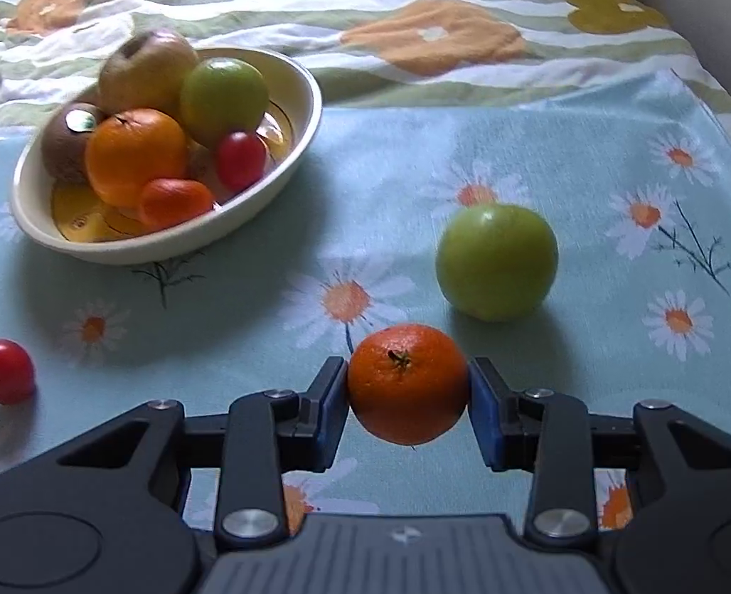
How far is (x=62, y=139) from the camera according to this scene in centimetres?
27.4

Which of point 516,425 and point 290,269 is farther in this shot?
point 290,269

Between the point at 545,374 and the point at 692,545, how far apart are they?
171mm

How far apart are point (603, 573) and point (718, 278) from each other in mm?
249

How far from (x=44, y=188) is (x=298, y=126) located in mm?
167

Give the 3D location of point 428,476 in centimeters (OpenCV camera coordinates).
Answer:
(2.3, 6.9, 19.3)

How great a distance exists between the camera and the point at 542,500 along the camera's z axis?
2.52 inches

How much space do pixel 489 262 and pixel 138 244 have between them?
0.153 meters

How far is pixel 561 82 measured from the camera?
647 millimetres

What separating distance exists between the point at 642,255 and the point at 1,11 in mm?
1467

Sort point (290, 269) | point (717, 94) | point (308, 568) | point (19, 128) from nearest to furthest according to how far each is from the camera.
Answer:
point (308, 568), point (290, 269), point (717, 94), point (19, 128)

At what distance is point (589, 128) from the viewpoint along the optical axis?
1.041ft

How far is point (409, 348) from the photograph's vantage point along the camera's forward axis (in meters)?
0.130

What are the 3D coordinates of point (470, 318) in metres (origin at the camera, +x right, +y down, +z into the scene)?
(0.047, 0.010, 0.235)

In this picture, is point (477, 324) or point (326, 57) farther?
point (326, 57)

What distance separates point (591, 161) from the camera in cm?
29.6

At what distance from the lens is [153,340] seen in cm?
23.5

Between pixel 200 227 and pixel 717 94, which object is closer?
pixel 200 227

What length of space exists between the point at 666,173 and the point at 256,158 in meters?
0.247

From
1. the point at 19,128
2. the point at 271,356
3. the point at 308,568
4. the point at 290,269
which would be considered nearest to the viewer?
the point at 308,568

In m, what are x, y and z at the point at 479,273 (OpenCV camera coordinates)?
(0.045, -0.009, 0.208)

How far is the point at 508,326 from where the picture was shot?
9.09 inches

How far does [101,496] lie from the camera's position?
2.43 inches
